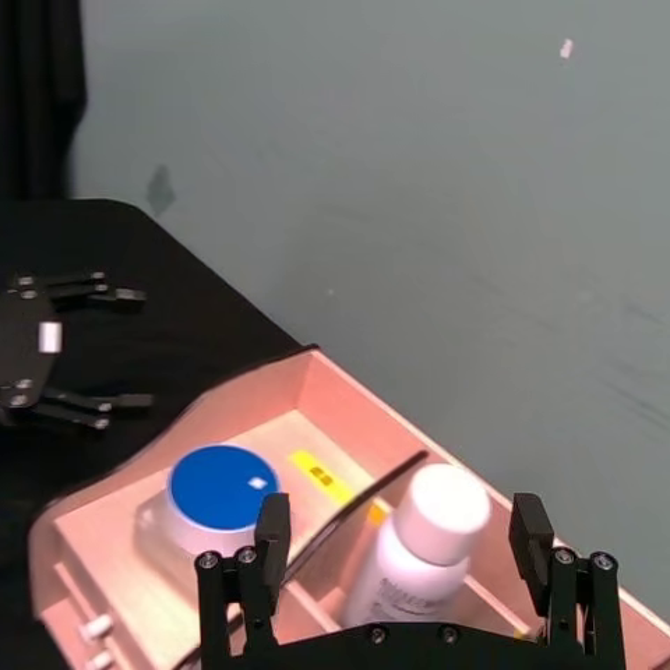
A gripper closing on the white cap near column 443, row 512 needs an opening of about 0.032 m.
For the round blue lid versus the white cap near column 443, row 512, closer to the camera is the white cap.
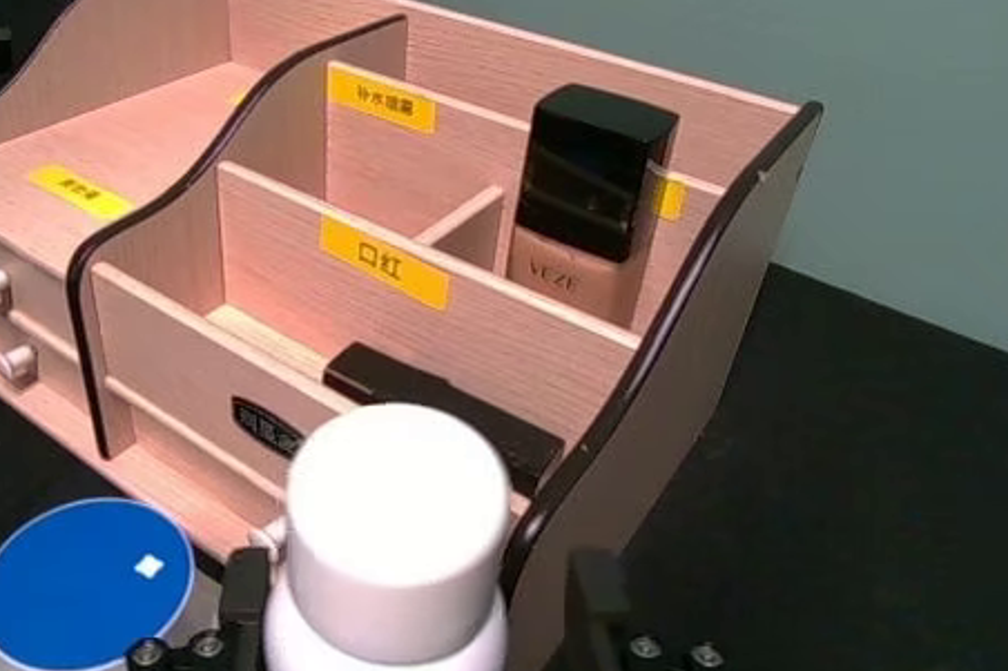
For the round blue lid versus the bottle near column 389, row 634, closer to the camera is the bottle.
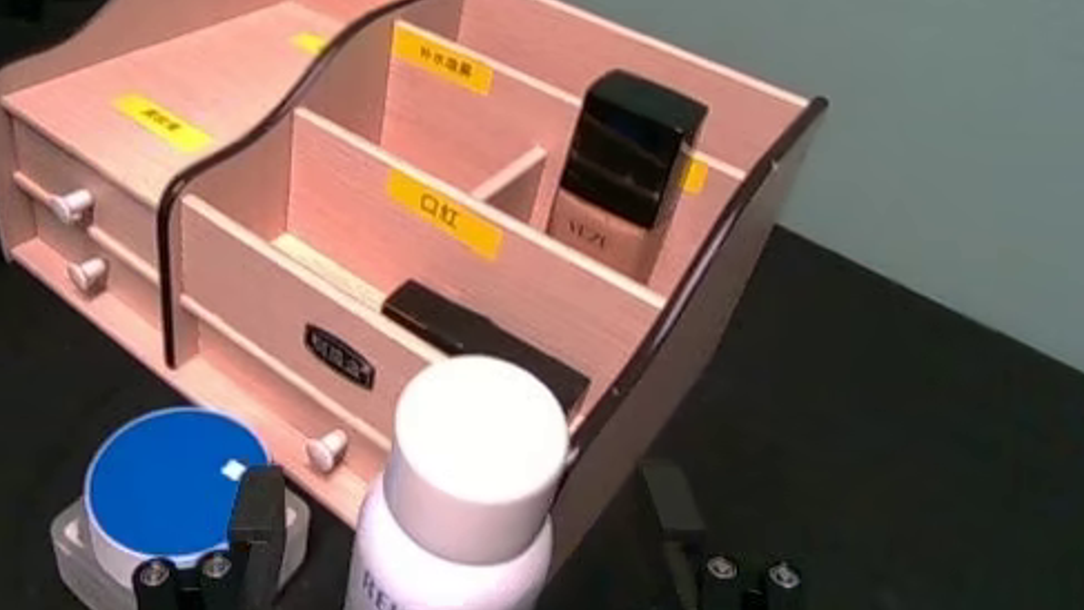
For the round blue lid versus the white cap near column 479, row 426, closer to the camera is the white cap.
